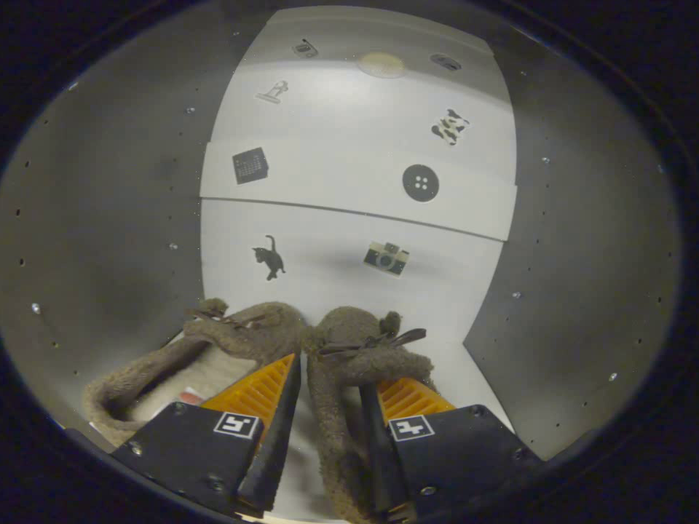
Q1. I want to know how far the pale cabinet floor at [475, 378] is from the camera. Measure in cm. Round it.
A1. 20 cm

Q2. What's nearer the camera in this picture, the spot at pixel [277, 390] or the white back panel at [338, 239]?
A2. The spot at pixel [277, 390]

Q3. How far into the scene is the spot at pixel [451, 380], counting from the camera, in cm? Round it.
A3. 20 cm

